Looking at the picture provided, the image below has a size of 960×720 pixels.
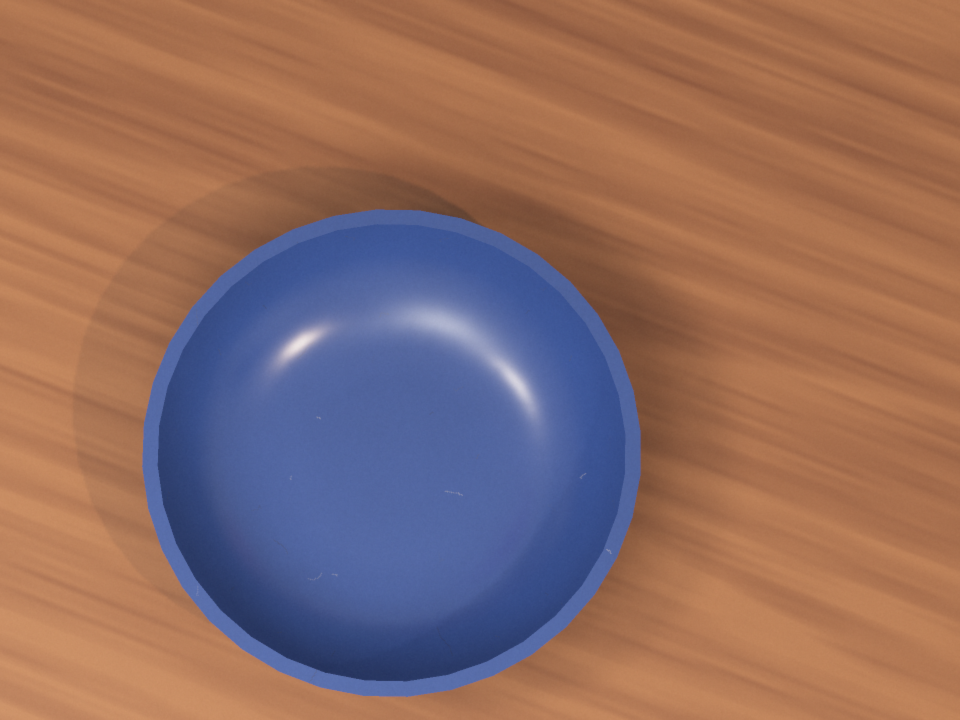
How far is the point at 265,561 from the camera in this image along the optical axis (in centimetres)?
81.2

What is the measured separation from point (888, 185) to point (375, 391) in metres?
0.113

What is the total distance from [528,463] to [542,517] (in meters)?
0.012

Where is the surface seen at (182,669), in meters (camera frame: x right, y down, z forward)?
(-0.059, 0.061, 0.813)

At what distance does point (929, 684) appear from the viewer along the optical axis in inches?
31.98

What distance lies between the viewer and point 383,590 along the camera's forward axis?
0.813m

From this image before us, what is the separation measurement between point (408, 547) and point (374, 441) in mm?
23

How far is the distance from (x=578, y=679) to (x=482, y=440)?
5.1 centimetres

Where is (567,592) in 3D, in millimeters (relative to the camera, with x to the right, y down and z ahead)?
(17, 45, 798)

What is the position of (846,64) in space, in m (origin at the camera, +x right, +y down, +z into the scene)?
(0.075, -0.061, 0.842)

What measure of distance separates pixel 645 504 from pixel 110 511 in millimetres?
107

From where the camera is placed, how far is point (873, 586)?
817 millimetres

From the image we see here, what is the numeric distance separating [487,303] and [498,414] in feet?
0.073

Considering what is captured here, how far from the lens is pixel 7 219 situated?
83.4 cm

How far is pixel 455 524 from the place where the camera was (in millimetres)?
816

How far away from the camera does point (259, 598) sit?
805 mm

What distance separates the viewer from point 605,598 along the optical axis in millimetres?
816

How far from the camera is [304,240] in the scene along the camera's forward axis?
80.9 centimetres
